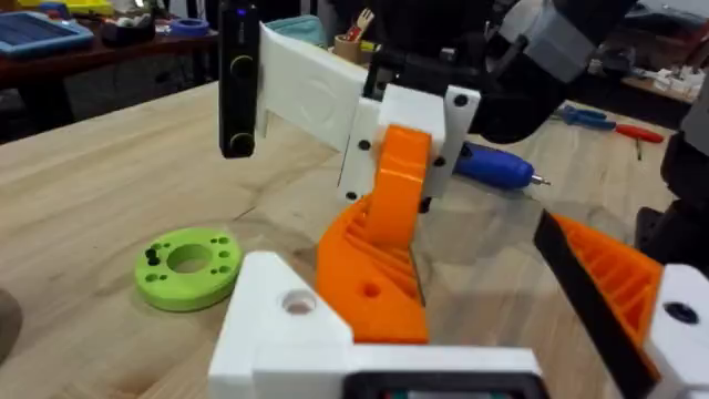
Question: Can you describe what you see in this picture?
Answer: White, orange and black robot parts fill the foreground above a light wooden table holding a round green part with holes, a blue pen-shaped tool and some hand tools, with cluttered surfaces in the background.

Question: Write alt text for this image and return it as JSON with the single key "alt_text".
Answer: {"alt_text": "Wrist-camera view of white and orange robot parts above a wooden table, with a green ring-shaped part and a blue tool nearby."}

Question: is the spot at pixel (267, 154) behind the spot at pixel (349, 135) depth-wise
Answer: yes

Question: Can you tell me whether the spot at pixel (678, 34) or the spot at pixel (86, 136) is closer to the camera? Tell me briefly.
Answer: The nearer one is the spot at pixel (86, 136).

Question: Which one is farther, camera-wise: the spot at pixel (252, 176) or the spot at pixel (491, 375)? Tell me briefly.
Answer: The spot at pixel (252, 176).

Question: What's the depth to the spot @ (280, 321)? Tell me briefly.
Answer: I'd say 7.9 centimeters.

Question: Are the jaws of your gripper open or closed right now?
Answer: They look open.

